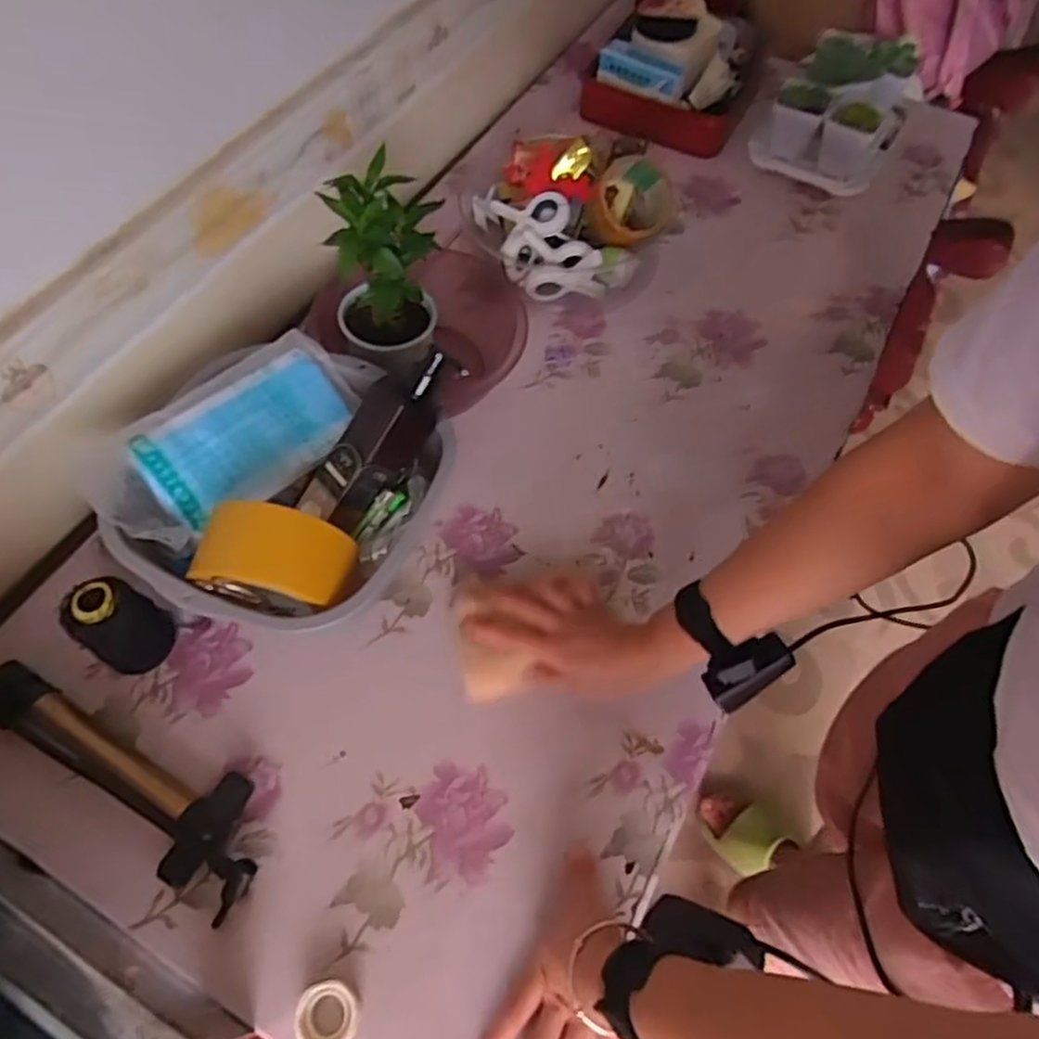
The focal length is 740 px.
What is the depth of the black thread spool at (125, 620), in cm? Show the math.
Opposite edges: (69, 591), (166, 659)
Real span: about 9.7 cm
Span in the image = sqrt((166 - 69)^2 + (659 - 591)^2) = 118 px
Depth = focal length * real span / span in the image = 740 * 9.7 / 118 = 60.8 cm
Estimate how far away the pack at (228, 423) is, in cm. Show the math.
Opposite edges: (153, 498), (337, 375)
Real span: about 19.8 cm
Span in the image = sqrt((337 - 153)^2 + (498 - 375)^2) = 221 px
Depth = focal length * real span / span in the image = 740 * 19.8 / 221 = 66.3 cm
